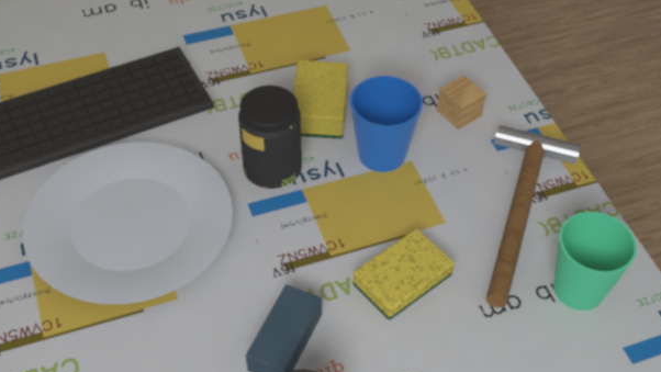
distance the spot at 458,122 to the plate near 127,223 - 458mm
camera-to-spot at 525,162 distance - 1159mm
farther item, the spot at 629,134 vs the sponge near 322,98 - the spot at 629,134
measured depth of the keyboard near 33,130 - 1194mm
depth to the plate near 127,223 - 1111mm
3D distance between the sponge near 322,98 and the jar near 270,136 - 155mm
the spot at 558,179 depth - 1171mm
distance from camera to the spot at 458,122 - 1217mm
